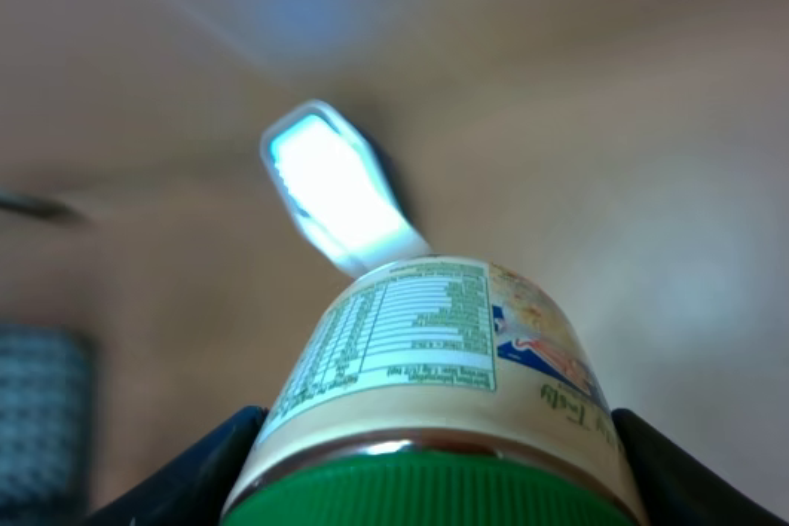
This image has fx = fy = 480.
[request] Fingertips: closer than 0.062 meters to the green-lidded jar? Return a boolean.
[reply] True
